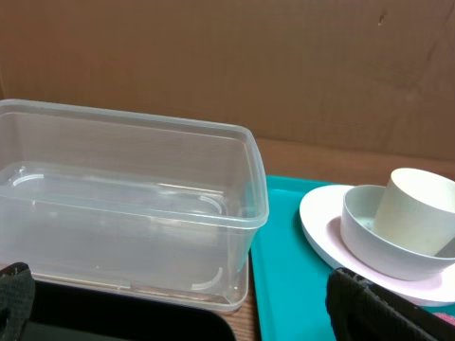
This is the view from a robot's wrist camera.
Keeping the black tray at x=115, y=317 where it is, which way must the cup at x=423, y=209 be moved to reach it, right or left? left
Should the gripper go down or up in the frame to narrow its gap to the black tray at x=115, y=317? down
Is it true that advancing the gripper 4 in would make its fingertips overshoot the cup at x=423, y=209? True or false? false
